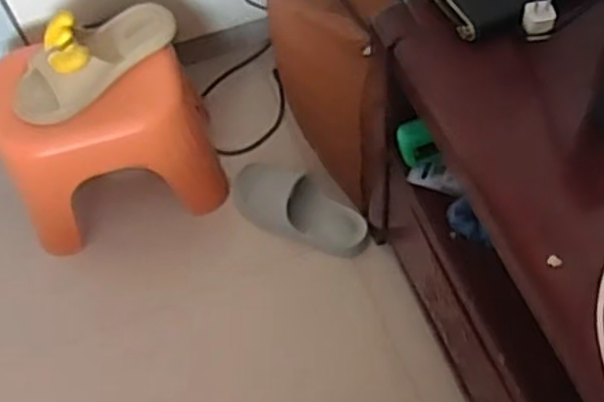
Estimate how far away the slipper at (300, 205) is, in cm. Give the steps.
Edges: (232, 182), (368, 231)
Real size across the line of sight ≈ 24.2 cm
Size in the image = √((368 − 232)² + (231 − 182)²) = 145 px
Focal length ≈ 740 px
Depth = focal length × real size ÷ size in the image = 740 × 24.2 ÷ 145 = 123.5 cm
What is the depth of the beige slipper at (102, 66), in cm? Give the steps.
Edges: (16, 115), (162, 5)
Real size across the line of sight ≈ 26.4 cm
Size in the image = √((162 − 16)² + (115 − 5)²) = 183 px
Depth = focal length × real size ÷ size in the image = 740 × 26.4 ÷ 183 = 106.8 cm
